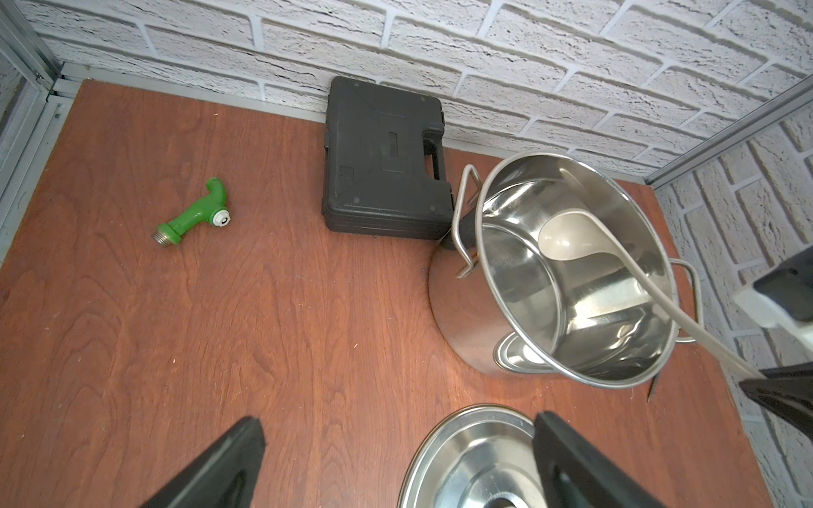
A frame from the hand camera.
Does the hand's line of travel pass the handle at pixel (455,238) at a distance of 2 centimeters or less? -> no
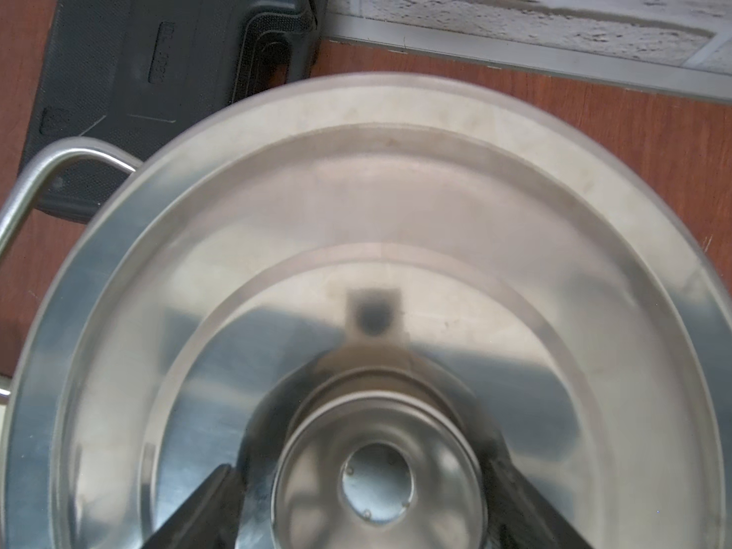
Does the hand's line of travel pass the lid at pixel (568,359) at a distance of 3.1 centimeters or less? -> no
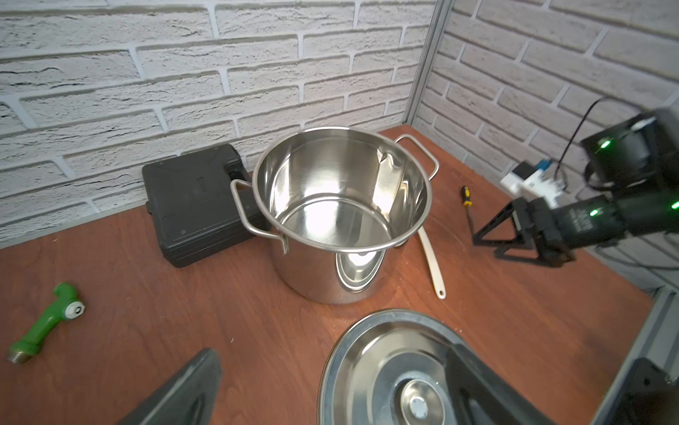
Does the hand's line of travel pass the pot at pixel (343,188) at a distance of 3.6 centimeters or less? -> no
